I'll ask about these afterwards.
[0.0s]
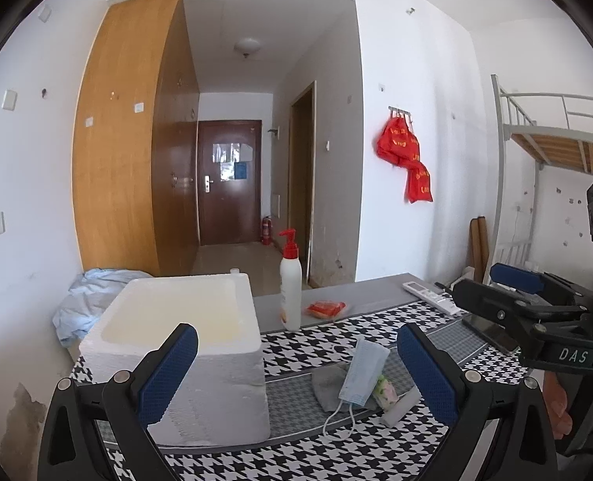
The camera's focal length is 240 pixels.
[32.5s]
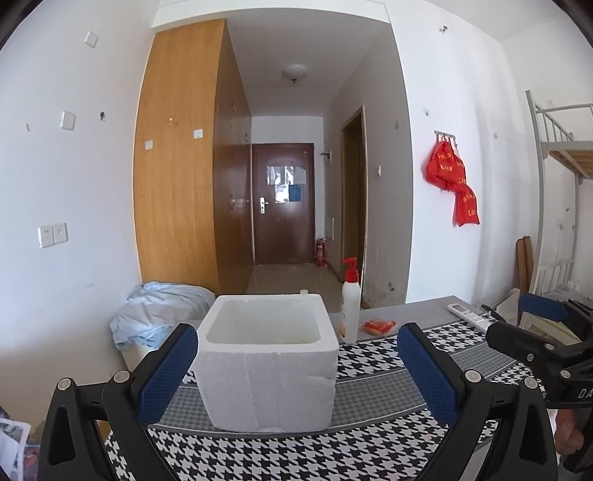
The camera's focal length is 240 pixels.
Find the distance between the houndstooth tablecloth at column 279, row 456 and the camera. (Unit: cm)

22.4 centimeters.

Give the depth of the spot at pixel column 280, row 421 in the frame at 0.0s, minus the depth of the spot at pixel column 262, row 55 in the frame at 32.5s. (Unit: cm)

-159.0 centimeters.

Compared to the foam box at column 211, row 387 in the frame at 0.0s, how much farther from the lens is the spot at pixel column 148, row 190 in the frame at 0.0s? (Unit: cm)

99.2 centimeters.

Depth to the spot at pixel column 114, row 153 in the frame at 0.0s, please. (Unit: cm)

103.2 centimeters.

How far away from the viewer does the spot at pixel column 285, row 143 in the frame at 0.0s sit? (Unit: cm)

293.6 centimeters.

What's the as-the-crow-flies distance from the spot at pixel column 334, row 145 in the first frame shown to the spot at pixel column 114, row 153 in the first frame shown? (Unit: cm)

152.9 centimeters.

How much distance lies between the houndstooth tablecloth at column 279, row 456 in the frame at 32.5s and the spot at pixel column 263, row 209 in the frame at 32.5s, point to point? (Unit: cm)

379.9 centimeters.

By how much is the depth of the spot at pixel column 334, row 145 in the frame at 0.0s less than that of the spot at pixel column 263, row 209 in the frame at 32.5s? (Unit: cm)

215.5 centimeters.

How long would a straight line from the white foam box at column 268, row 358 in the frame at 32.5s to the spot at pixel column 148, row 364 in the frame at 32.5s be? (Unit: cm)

19.1 centimeters.

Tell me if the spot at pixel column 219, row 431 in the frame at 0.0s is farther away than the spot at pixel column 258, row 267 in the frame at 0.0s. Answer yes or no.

No.

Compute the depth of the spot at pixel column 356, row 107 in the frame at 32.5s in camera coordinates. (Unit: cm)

221.7 centimeters.

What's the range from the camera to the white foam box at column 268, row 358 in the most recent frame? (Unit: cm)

24.0 centimeters.

